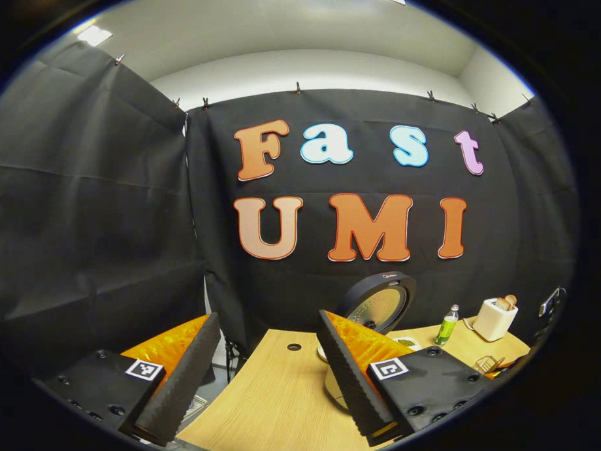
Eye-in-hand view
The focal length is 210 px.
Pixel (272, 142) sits 37.0in from the camera.
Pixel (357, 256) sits 35.0in from the camera.
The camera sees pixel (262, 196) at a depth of 37.7in.
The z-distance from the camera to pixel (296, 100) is 36.6in.
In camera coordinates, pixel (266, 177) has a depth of 37.3in.
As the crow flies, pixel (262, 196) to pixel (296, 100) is 24.6in.
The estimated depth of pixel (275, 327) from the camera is 39.6in.
